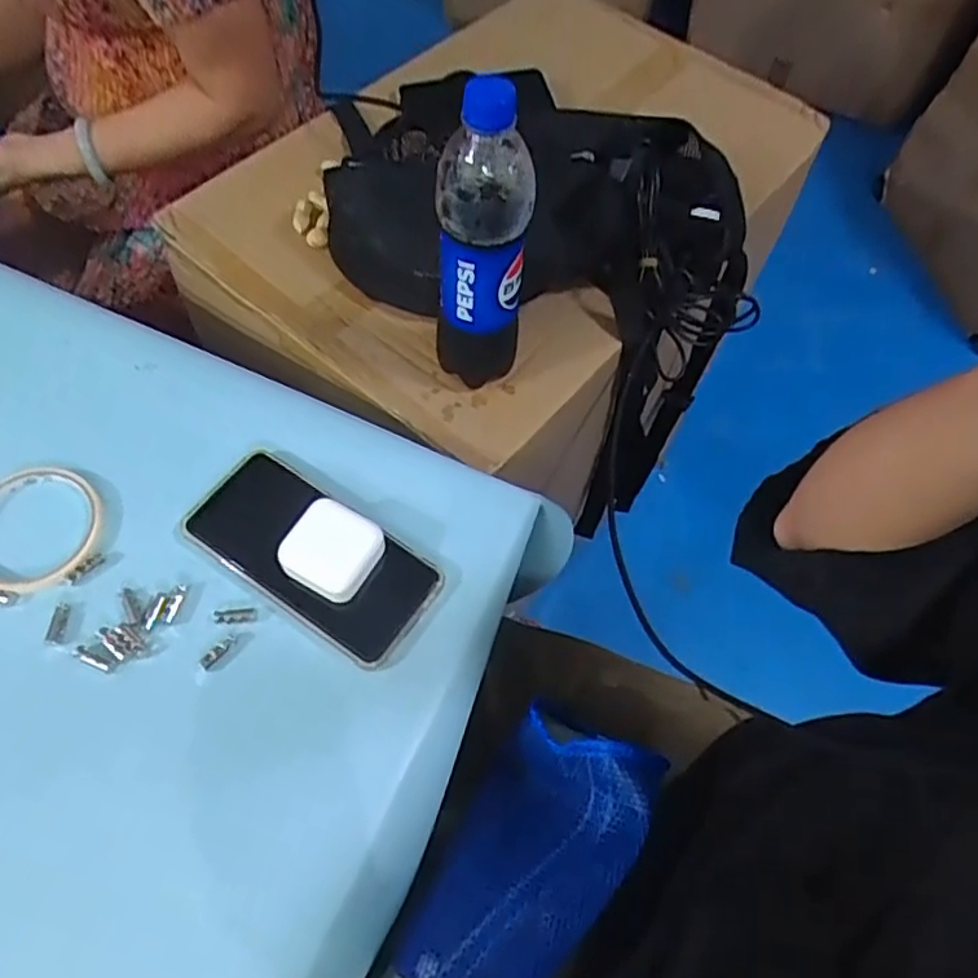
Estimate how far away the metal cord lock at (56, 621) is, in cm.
45.4
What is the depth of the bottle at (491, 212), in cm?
50.7
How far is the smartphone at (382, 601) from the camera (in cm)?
48.0
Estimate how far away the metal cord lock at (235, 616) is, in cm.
46.3
